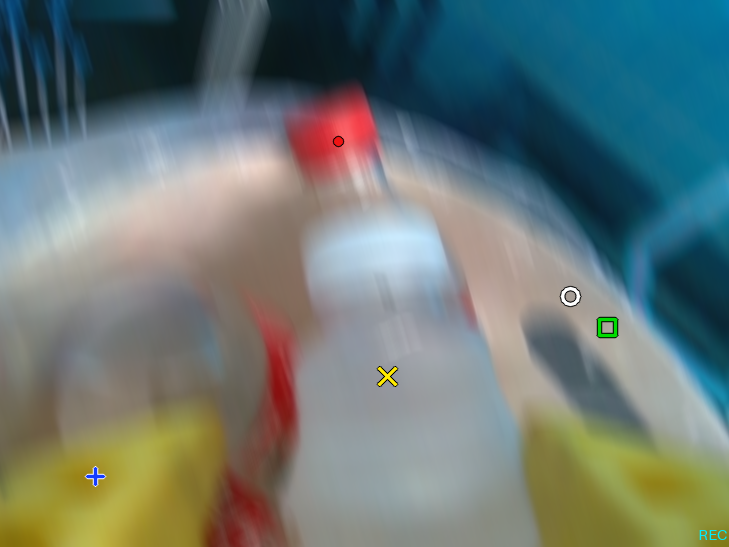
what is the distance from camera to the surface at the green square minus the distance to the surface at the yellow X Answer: Approx. 111mm
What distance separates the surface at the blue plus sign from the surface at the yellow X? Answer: Approx. 55mm
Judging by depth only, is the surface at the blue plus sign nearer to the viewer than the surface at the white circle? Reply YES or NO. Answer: YES
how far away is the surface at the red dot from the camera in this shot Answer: Approx. 146mm
